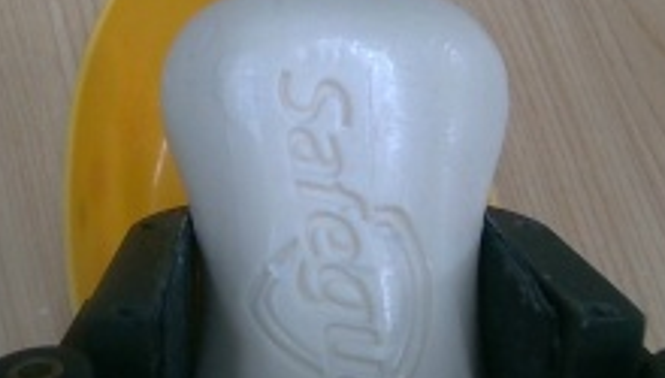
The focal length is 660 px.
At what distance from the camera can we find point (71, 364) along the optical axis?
64 mm

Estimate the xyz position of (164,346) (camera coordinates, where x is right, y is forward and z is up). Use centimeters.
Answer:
(-1.8, 7.0, -1.7)

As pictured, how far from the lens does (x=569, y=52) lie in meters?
0.199

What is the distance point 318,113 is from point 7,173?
0.117 metres

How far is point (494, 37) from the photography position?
19.6cm

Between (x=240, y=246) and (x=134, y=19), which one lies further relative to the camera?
(x=134, y=19)

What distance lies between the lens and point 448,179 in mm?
85

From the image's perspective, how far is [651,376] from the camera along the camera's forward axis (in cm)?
6.9

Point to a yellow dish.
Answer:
(122, 122)

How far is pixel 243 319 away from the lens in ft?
0.265

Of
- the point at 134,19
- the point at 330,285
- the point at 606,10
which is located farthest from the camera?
the point at 606,10

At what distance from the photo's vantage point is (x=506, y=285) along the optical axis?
0.084 meters

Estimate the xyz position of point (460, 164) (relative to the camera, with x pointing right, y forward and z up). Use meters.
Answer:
(0.016, 0.087, 0.003)

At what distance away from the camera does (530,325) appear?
0.256 ft

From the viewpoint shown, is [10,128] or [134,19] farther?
[10,128]

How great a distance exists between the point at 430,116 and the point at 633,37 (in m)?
0.146

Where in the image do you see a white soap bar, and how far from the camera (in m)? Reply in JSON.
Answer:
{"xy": [343, 303], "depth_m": 0.080}

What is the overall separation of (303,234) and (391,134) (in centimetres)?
1.6
